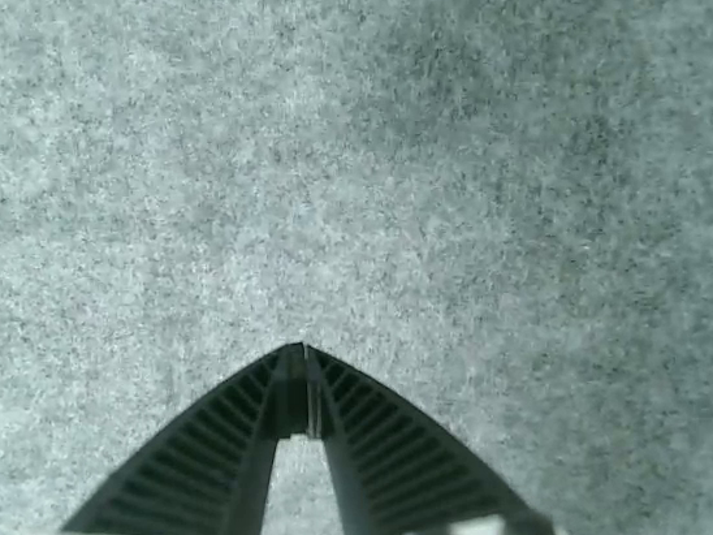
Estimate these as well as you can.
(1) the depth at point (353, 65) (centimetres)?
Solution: 18.6 centimetres
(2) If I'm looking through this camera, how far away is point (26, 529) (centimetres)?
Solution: 23.0 centimetres
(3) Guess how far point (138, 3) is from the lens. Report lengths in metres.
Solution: 0.179 metres
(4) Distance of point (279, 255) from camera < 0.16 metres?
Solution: no
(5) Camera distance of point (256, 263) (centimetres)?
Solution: 20.2 centimetres
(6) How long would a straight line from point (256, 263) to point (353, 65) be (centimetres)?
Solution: 7.3 centimetres
